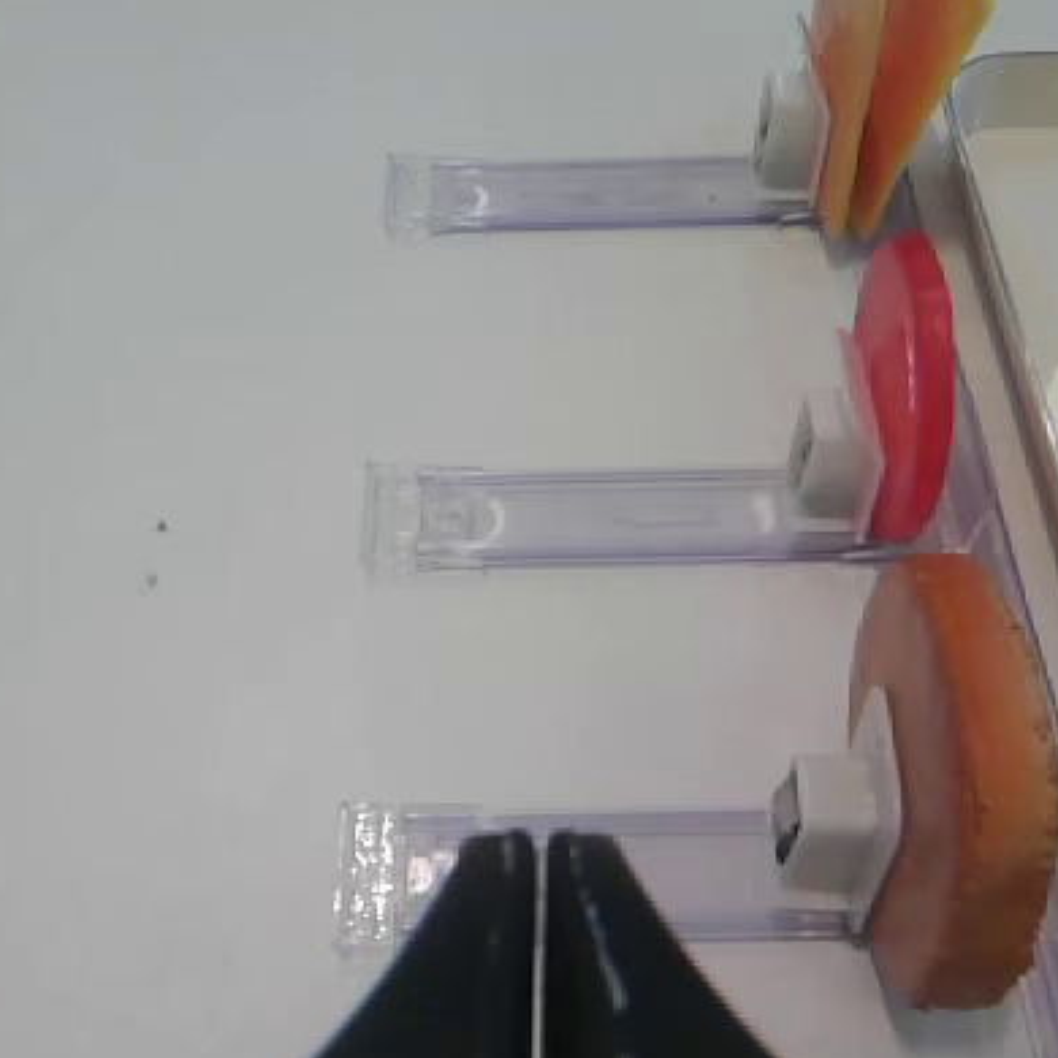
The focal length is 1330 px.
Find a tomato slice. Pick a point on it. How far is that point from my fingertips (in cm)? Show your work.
Where the fingertips would meet: at (540, 885), depth ≈ 12.1 cm
Tomato slice: at (902, 329), depth ≈ 33.1 cm
Ahead = object depth - fingertip depth = 33.1 - 12.1 = 21.0 cm
Right of the fingertips ≈ 9.1 cm
Down from the fingertips ≈ -9.0 cm
Distance = √(ahead² + right² + down²) = √(21.0² + 9.1² + (-9.0)²) = 24.6 cm
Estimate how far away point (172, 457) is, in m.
0.390
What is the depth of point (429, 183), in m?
0.460
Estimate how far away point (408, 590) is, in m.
0.362
